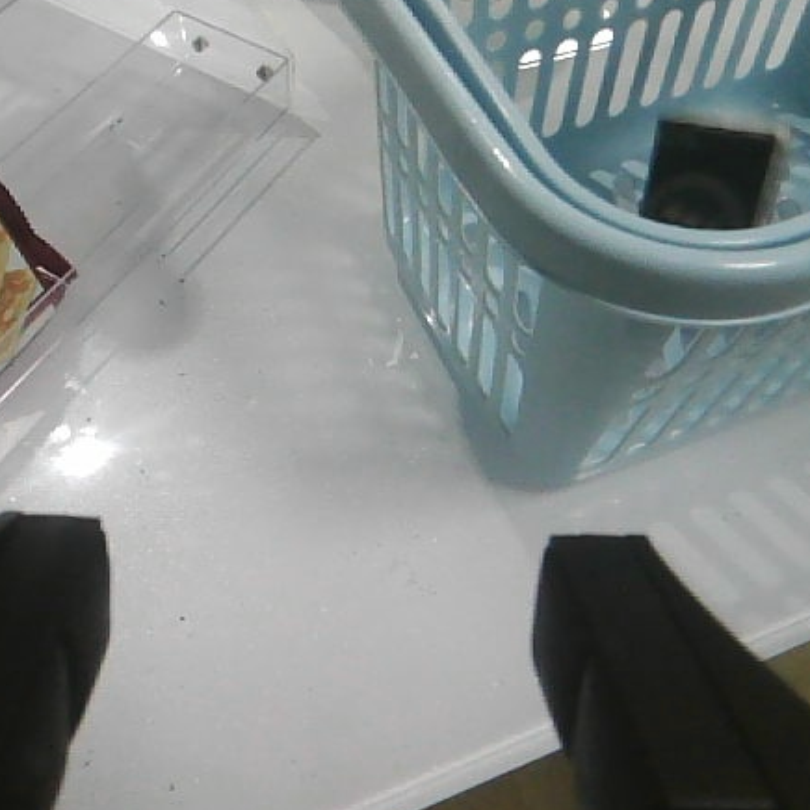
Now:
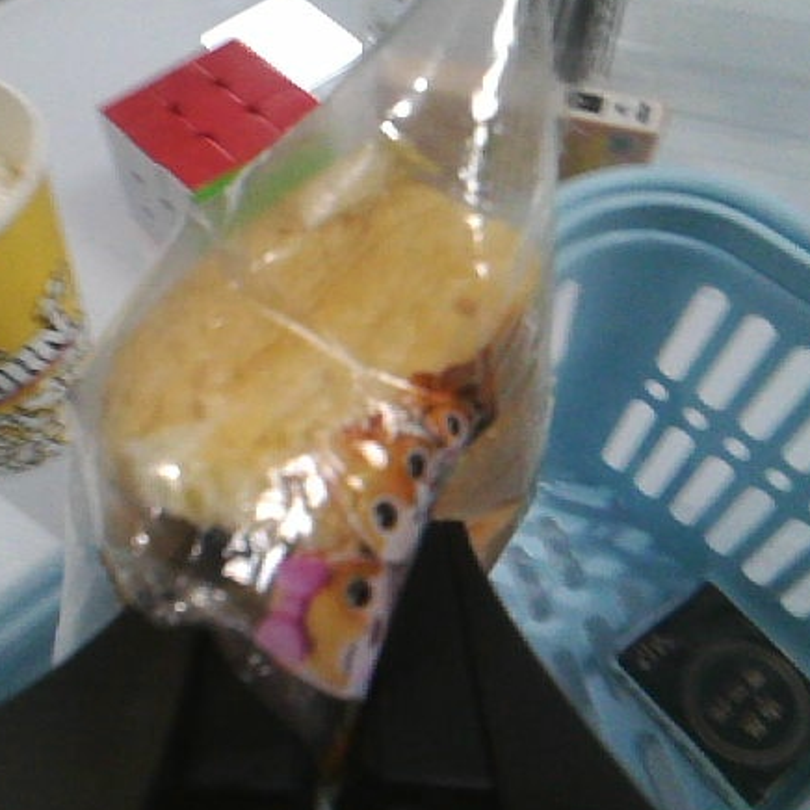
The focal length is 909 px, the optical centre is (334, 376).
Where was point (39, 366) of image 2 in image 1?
out of view
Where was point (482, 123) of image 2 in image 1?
out of view
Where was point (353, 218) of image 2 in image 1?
out of view
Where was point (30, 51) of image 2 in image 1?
out of view
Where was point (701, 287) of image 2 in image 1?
out of view
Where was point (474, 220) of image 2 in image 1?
out of view
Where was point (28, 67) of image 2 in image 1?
out of view
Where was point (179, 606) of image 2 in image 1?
out of view
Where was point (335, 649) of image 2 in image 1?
out of view
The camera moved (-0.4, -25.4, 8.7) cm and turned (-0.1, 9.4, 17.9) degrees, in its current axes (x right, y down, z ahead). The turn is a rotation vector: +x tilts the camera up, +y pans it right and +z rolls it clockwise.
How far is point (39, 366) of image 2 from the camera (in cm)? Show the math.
Match in image 1: out of view, so can't triangulate
Depth ~ 39.9 cm
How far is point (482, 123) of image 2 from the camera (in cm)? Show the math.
Match in image 1: out of view, so can't triangulate
Depth ~ 10.7 cm
